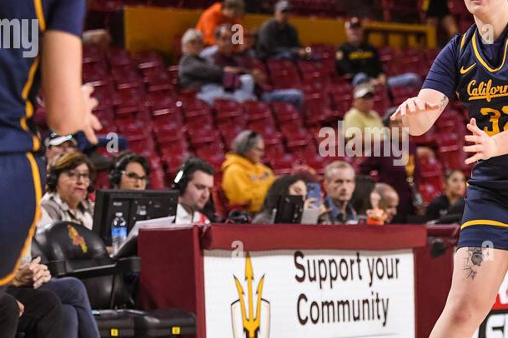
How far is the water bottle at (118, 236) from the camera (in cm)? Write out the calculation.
Endpoints: (116, 213), (116, 254)
True span ≈ 26.8 cm
Apparent span = 254 - 213 = 41 px
Focal length ≈ 1250 px
Distance from the camera = focal length · true span / apparent span = 1250 · 26.8 / 41 = 817.1 cm
